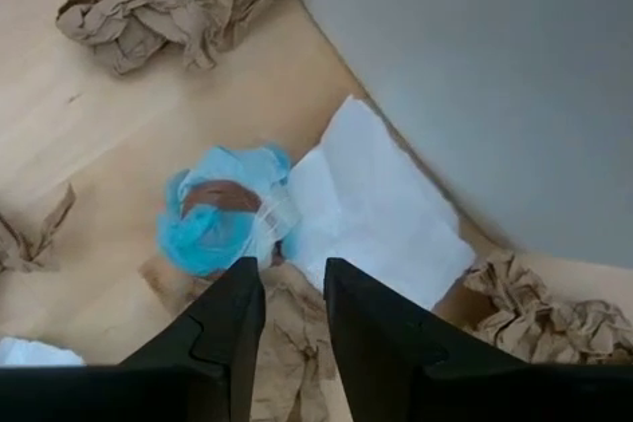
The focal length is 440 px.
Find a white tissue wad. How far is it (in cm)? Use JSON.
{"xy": [378, 223], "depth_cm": 18.3}
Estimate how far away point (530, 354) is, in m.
0.184
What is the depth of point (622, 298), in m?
0.212
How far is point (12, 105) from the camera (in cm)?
16.4
